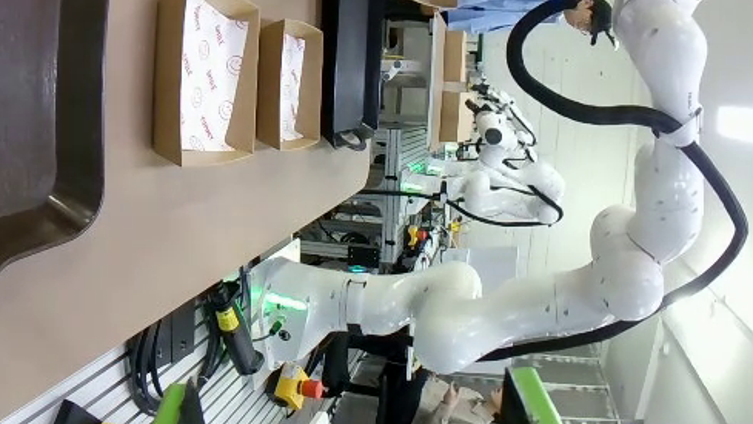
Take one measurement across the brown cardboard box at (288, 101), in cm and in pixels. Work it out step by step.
Actual size: about 15.6 cm
Opposite edges: (287, 150), (292, 21)
Size in pixels = sqrt((292 - 287)^2 + (150 - 21)^2) = 129 px
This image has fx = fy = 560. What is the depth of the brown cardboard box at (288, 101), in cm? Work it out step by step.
Distance = focal length * actual size / size in pixels = 560 * 15.6 / 129 = 67.7 cm
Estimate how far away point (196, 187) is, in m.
0.49
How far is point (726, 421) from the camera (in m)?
2.63
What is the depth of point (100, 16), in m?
0.30
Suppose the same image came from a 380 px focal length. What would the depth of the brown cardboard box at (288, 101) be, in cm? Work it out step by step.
Distance = focal length * actual size / size in pixels = 380 * 15.6 / 129 = 46.0 cm
